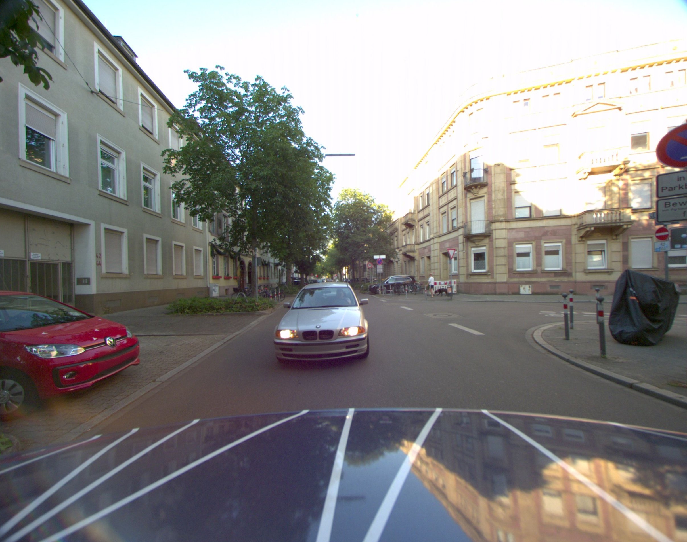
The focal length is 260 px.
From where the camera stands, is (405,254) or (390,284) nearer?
(390,284)

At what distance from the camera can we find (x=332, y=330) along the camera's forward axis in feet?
14.4

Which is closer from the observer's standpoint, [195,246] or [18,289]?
[18,289]

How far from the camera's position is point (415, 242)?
29206mm

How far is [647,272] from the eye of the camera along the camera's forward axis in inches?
589

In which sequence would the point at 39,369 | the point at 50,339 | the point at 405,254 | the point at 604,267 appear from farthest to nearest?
the point at 405,254 > the point at 604,267 > the point at 50,339 > the point at 39,369

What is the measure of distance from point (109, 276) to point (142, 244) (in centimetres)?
247

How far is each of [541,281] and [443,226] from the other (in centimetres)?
902

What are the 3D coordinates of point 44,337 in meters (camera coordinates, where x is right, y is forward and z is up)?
(-4.05, 3.64, -0.91)

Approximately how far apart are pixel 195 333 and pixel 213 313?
136 inches

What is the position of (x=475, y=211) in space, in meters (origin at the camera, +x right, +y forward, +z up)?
(9.64, 18.59, 4.34)

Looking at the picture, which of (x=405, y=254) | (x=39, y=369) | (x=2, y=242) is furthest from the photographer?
(x=405, y=254)

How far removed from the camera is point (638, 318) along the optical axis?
490 centimetres

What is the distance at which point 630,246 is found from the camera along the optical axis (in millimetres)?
15256

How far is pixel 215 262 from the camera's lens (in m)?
22.7

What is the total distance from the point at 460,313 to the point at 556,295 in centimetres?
1033

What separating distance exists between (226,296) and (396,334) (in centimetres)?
2032

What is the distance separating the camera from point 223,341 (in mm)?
7266

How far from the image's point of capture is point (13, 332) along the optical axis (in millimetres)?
3861

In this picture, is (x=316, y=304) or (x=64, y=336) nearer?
(x=64, y=336)

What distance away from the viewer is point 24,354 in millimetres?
3144

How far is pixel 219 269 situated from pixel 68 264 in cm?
1263

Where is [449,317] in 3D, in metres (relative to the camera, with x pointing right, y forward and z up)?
(4.16, 9.87, -1.84)
